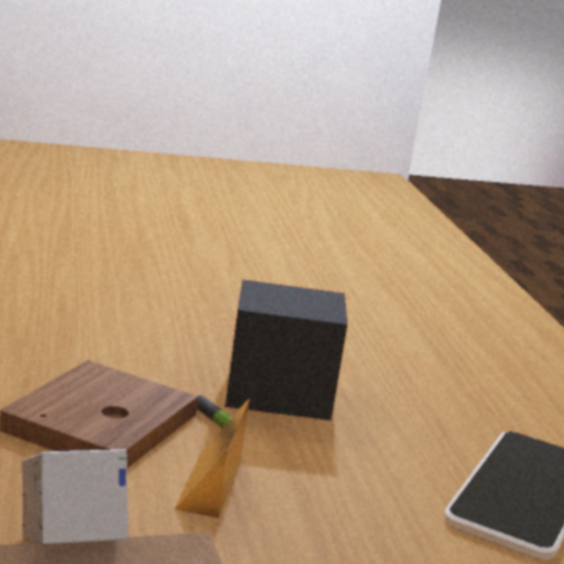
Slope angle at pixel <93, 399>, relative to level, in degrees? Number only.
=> 0
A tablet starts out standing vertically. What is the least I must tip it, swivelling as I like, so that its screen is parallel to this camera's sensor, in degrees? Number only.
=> 20
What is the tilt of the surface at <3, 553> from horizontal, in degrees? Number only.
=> 0
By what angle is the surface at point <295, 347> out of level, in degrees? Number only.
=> 90
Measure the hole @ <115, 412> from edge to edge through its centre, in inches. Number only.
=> 0.7
